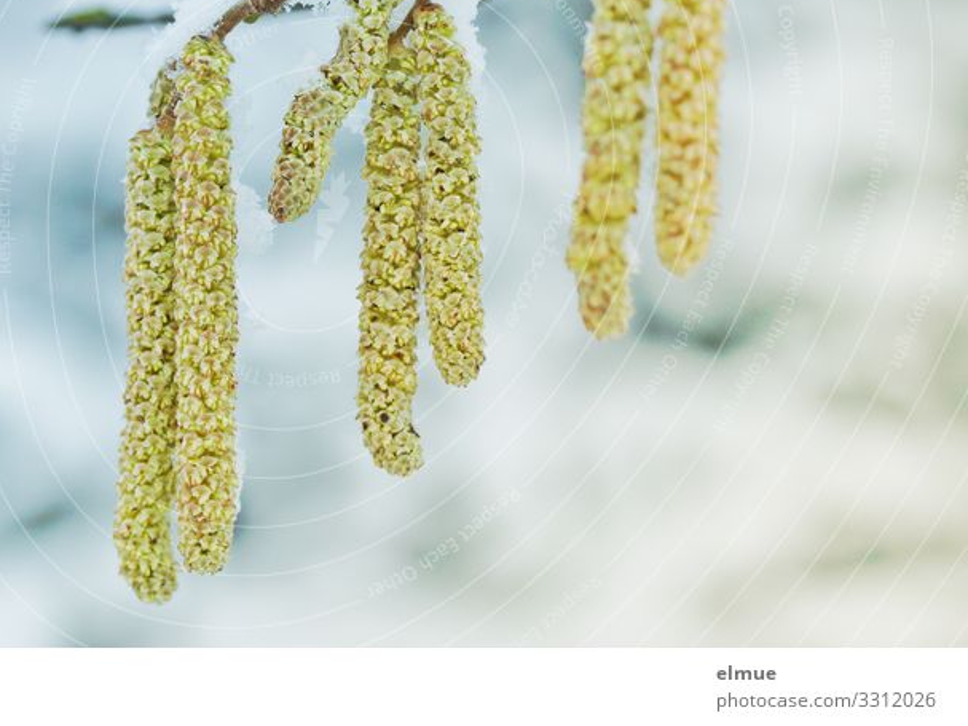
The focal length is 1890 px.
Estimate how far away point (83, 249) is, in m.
0.213
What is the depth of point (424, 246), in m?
0.175
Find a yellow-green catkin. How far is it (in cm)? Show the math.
Position in the image: (206, 310)
Edge pixels: (201, 37), (206, 568)
Apparent span = √((206 − 201)² + (568 − 37)²) = 531 px
Real span ≈ 4.9 cm
Distance from the camera = focal length × real span / apparent span = 1890 × 4.9 / 531 = 17.4 cm
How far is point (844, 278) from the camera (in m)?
0.215
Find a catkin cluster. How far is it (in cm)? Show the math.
Position in the image: (181, 329)
Edge pixels: (166, 597), (190, 42)
Apparent span = √((190 − 166)² + (597 − 42)²) = 556 px
Real span ≈ 5.2 cm
Distance from the camera = focal length × real span / apparent span = 1890 × 5.2 / 556 = 17.7 cm
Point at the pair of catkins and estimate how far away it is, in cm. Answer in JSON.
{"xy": [397, 197], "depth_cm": 17.6}
